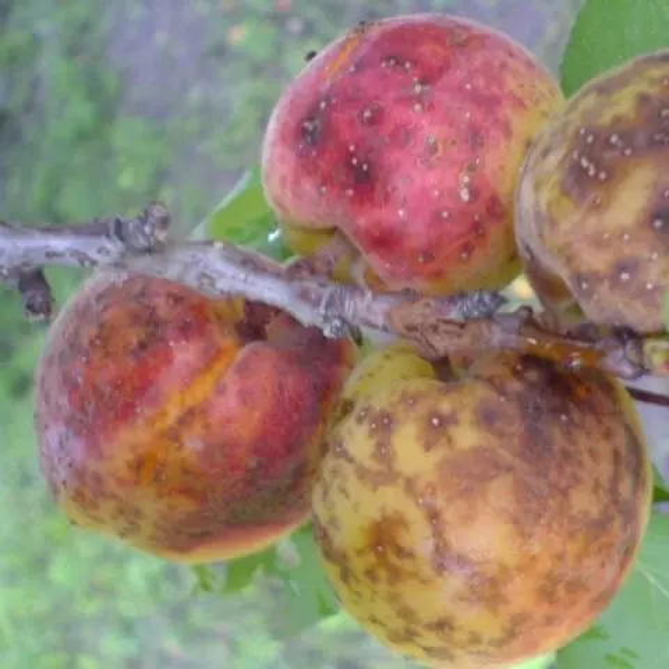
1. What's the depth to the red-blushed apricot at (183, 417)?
0.250 m
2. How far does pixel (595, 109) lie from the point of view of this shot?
0.224 m
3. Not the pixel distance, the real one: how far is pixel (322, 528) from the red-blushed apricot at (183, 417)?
0.028 m
